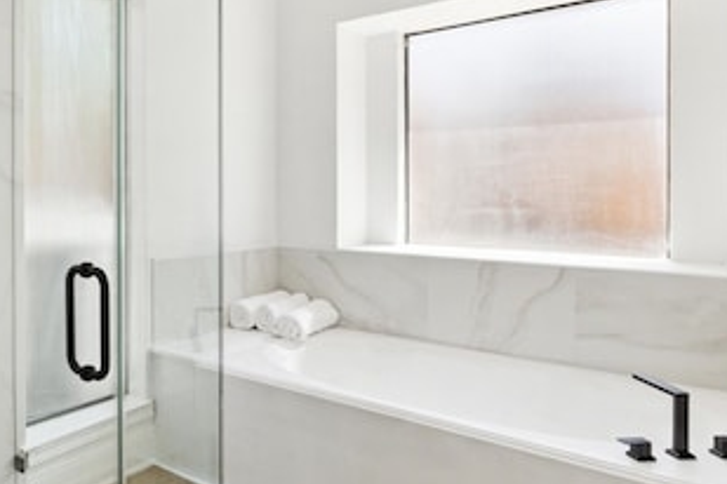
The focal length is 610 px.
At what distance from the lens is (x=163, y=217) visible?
1.54 m

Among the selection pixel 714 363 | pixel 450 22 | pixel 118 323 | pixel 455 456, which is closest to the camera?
pixel 118 323

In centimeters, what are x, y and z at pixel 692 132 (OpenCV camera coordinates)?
(112, -41, 246)

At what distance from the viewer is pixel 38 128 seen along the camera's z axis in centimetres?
150

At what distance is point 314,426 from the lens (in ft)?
7.03

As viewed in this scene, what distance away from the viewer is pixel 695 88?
245 centimetres

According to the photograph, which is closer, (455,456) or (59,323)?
(59,323)

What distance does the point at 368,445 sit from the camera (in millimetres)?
2051

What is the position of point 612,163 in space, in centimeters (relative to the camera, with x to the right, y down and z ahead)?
(93, -33, 266)

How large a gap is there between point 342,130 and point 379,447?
1493 mm

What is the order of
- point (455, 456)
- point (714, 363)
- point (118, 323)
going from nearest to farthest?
point (118, 323) → point (455, 456) → point (714, 363)

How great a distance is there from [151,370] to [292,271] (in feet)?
5.27

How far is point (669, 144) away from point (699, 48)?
1.15 ft

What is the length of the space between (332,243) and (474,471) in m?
1.33

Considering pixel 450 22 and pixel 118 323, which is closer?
pixel 118 323

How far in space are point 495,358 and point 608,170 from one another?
87 centimetres

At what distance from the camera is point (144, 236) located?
147 centimetres

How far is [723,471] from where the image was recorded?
5.74 feet

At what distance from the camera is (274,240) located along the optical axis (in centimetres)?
309

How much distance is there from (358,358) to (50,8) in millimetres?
1744

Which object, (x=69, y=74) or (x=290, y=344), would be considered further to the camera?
(x=290, y=344)

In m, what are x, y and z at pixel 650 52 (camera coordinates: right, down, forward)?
(1.05, -0.74, 2.58)

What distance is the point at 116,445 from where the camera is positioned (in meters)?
1.43
